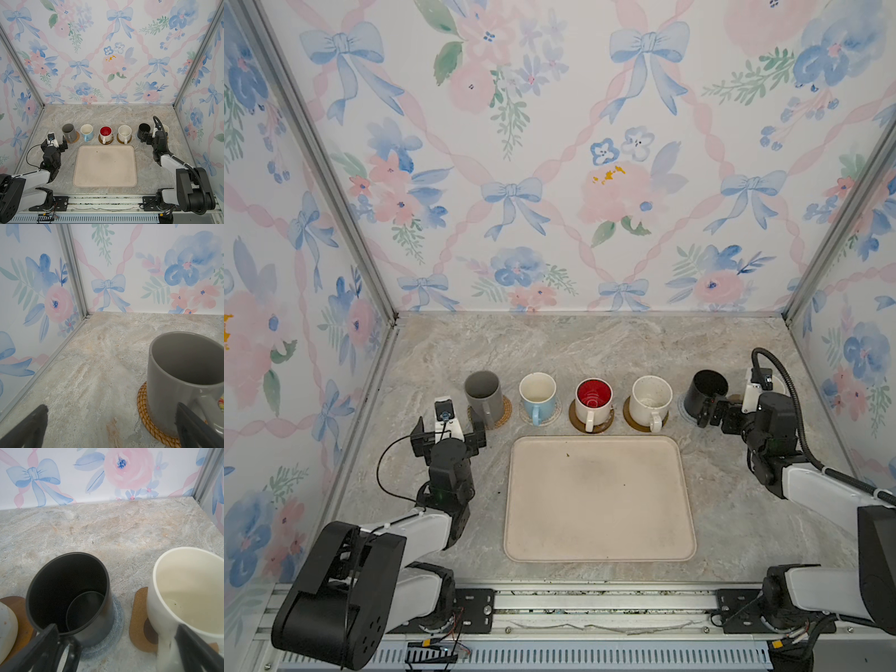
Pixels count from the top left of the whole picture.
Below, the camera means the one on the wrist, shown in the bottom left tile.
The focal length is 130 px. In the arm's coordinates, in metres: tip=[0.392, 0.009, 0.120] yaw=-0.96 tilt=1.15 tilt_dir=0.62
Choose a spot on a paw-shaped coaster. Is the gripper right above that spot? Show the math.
Paw-shaped coaster: at (139, 618)
Going straight down, the gripper lands at: (118, 648)
Offset right in the image ~ 0.032 m
Offset up in the image ~ 0.036 m
Image right, in the arm's axes = (cos(yaw), sin(yaw)) = (cos(-0.96), sin(-0.96)) = (0.574, -0.819)
Image up, in the arm's axes = (-sin(yaw), cos(yaw)) = (0.819, 0.574)
Move = offset right * image right + offset up * image up = 0.032 * (0.574, -0.819) + 0.036 * (0.819, 0.574) = (0.048, -0.006) m
Goal = tip + move = (0.392, 0.009) + (0.048, -0.006) = (0.440, 0.003) m
Distance to move = sqrt(0.048**2 + (-0.006)**2) = 0.048 m
Lined up (within 0.02 m)? 0.048 >= 0.02, so no
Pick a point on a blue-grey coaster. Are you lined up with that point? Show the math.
Blue-grey coaster: at (118, 616)
Going straight down, the gripper lands at: (118, 648)
Offset right in the image ~ 0.000 m
Offset up in the image ~ 0.040 m
Image right, in the arm's axes = (cos(yaw), sin(yaw)) = (cos(-0.96), sin(-0.96)) = (0.574, -0.819)
Image up, in the arm's axes = (-sin(yaw), cos(yaw)) = (0.819, 0.574)
Move = offset right * image right + offset up * image up = 0.000 * (0.574, -0.819) + 0.040 * (0.819, 0.574) = (0.033, 0.023) m
Goal = tip + move = (0.392, 0.009) + (0.033, 0.023) = (0.425, 0.032) m
Distance to move = sqrt(0.033**2 + 0.023**2) = 0.040 m
Lined up (within 0.02 m)? 0.040 >= 0.02, so no
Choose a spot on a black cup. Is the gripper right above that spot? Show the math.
Black cup: at (67, 587)
Going straight down, the gripper lands at: (118, 648)
Offset right in the image ~ -0.068 m
Offset up in the image ~ 0.062 m
Image right, in the arm's axes = (cos(yaw), sin(yaw)) = (cos(-0.96), sin(-0.96)) = (0.574, -0.819)
Image up, in the arm's axes = (-sin(yaw), cos(yaw)) = (0.819, 0.574)
Move = offset right * image right + offset up * image up = -0.068 * (0.574, -0.819) + 0.062 * (0.819, 0.574) = (0.012, 0.091) m
Goal = tip + move = (0.392, 0.009) + (0.012, 0.091) = (0.404, 0.100) m
Distance to move = sqrt(0.012**2 + 0.091**2) = 0.092 m
Lined up (within 0.02 m)? 0.092 >= 0.02, so no
